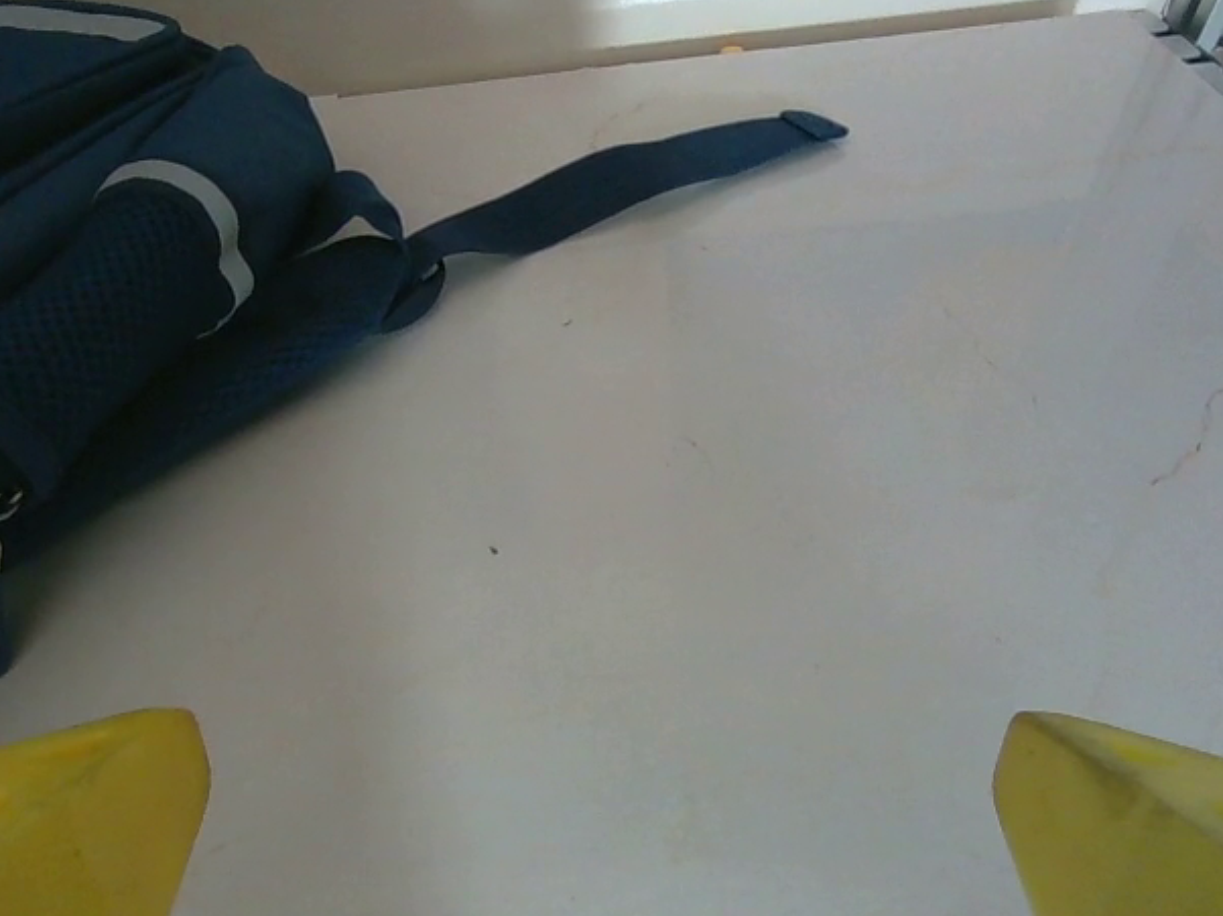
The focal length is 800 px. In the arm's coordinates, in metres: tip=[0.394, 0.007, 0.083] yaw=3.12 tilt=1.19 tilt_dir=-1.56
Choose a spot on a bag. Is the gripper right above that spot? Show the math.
Bag: pixel (167, 256)
Spot straight below the gripper: (633, 902)
Error right in the image ≈ -0.110 m
Error up in the image ≈ 0.135 m
Image right, in the arm's axes = (cos(yaw), sin(yaw)) = (cos(3.12), sin(3.12)) = (-1.000, 0.022)
Image up, in the arm's axes = (-sin(yaw), cos(yaw)) = (-0.022, -1.000)
Move = error right · image right + error up · image up = -0.110 · (-1.000, 0.022) + 0.135 · (-0.022, -1.000) = (0.107, -0.137) m
Target = tip + move = (0.394, 0.007) + (0.107, -0.137) = (0.501, -0.130) m
Distance to move = √(0.107² + (-0.137)²) = 0.174 m
Lined up (within 0.02 m)? 0.174 ≥ 0.02, so no
